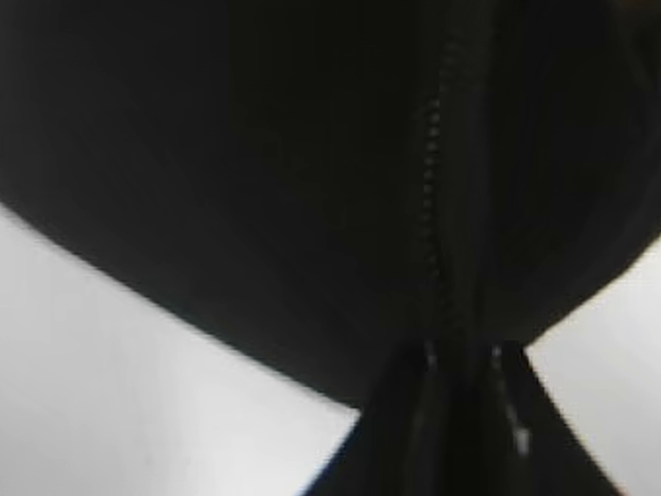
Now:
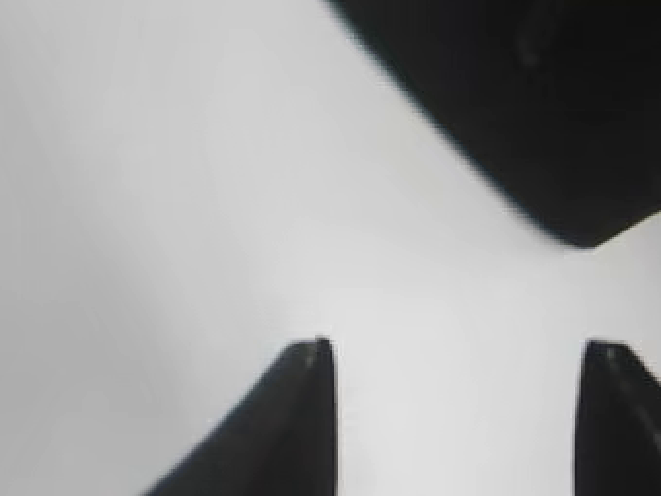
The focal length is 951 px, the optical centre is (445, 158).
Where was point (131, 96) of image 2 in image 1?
out of view
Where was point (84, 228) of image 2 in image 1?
out of view
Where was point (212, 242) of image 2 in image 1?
out of view
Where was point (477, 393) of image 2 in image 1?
out of view
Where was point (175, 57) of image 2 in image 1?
out of view
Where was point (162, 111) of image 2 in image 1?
out of view
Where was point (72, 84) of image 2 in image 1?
out of view
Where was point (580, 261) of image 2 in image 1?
hidden
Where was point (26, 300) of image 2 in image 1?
out of view
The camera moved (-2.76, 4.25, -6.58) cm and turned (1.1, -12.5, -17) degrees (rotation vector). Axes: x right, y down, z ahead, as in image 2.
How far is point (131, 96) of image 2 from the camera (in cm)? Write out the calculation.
Match in image 1: out of view, so can't triangulate
Estimated depth ≈ 33.1 cm
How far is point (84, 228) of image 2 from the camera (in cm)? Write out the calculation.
Match in image 1: out of view, so can't triangulate
Estimated depth ≈ 32.0 cm
